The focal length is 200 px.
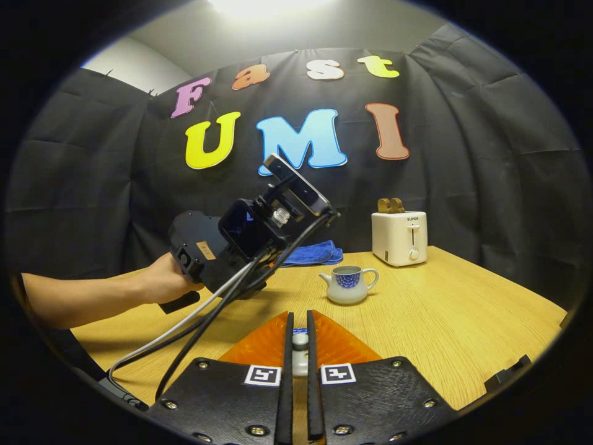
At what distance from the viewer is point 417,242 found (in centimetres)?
46.5

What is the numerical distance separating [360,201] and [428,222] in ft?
0.996

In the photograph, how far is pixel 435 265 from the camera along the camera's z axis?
17.31 inches

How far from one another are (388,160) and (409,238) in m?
0.406

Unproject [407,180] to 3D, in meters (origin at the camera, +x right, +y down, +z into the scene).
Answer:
(0.442, -0.195, 0.688)

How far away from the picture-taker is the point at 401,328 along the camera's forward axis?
0.717ft

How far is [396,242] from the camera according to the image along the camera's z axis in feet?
1.579

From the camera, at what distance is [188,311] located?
32.0 centimetres

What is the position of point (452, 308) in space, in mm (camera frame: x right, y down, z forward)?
(259, 160, 221)

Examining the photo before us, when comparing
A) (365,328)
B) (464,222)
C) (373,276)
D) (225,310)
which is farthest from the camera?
(464,222)

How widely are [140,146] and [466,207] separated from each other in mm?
1674

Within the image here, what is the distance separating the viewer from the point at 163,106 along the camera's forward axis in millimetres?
823

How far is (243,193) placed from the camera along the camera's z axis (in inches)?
30.58

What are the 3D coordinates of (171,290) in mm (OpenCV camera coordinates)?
(-141, 86, 179)

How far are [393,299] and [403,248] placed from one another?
207 millimetres

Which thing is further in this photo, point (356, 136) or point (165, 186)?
point (165, 186)

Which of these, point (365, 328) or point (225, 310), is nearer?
point (365, 328)

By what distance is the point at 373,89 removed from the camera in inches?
27.22

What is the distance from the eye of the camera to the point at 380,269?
496 mm

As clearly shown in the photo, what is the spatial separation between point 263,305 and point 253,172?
597 millimetres

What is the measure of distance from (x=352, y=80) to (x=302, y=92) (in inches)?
10.36

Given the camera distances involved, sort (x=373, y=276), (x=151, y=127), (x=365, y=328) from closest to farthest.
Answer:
(x=365, y=328) < (x=373, y=276) < (x=151, y=127)

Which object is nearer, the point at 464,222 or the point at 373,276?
the point at 373,276
